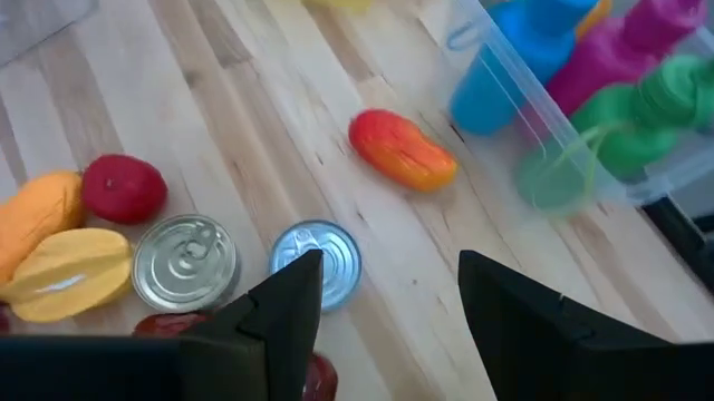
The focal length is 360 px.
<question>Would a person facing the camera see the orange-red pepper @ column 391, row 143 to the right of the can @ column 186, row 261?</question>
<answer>No.</answer>
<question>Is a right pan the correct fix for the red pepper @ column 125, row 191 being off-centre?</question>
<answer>No.</answer>
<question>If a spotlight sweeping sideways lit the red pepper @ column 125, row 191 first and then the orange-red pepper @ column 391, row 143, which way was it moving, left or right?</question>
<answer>Right.</answer>
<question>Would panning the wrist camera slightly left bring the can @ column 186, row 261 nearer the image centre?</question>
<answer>Yes.</answer>
